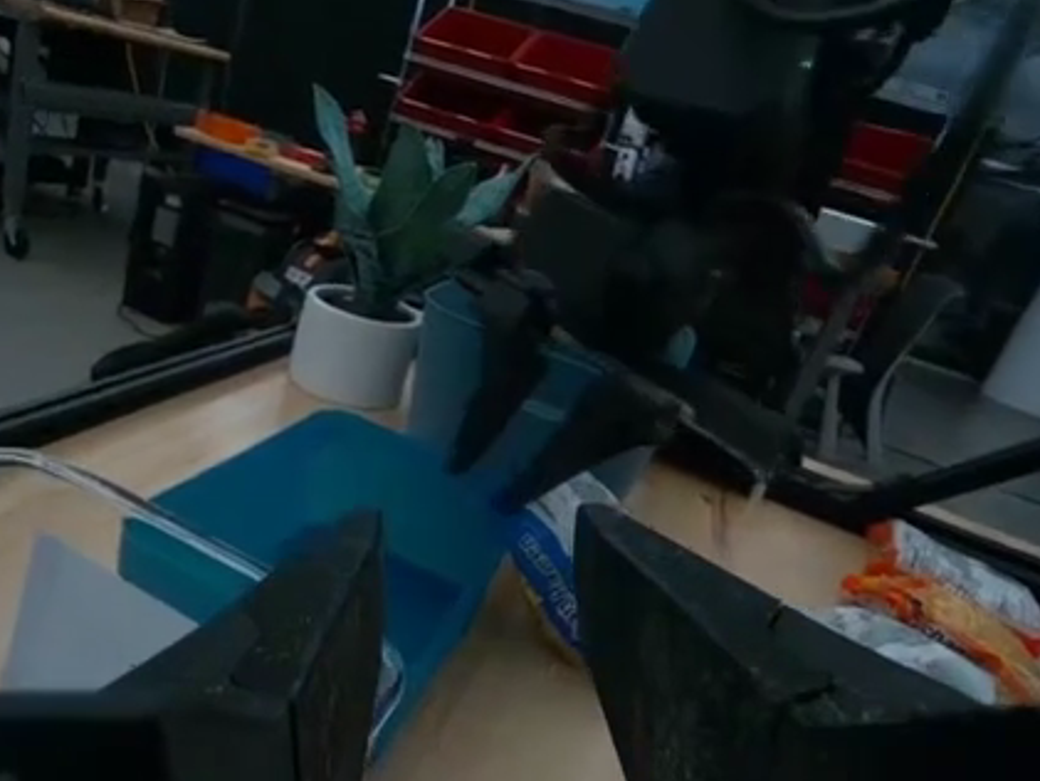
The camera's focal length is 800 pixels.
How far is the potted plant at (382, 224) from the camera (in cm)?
62.5
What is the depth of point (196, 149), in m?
3.355
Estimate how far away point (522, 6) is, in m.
4.664
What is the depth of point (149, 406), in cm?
54.8
